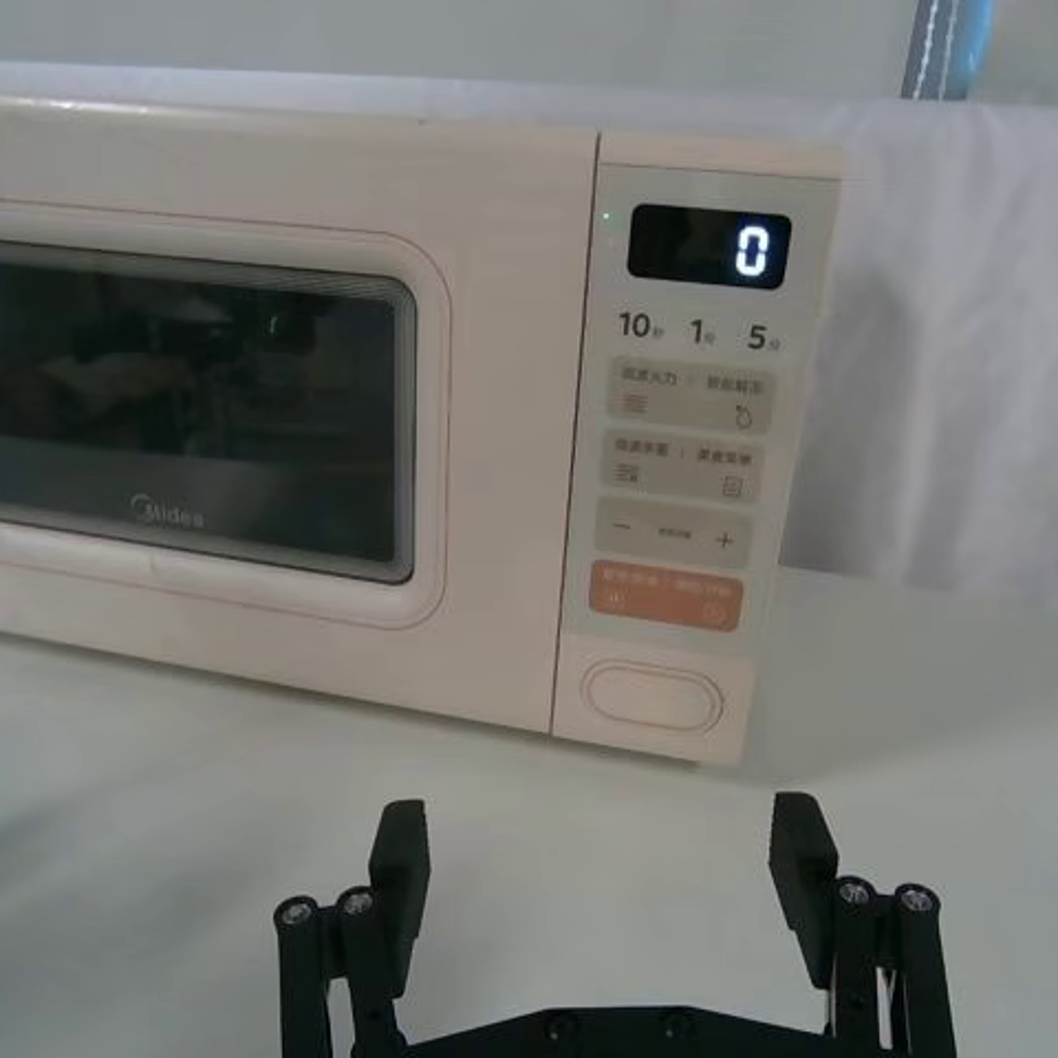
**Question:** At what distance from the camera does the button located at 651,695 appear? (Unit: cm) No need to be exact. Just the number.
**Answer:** 35

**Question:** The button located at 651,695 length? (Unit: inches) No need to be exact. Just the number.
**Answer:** 2

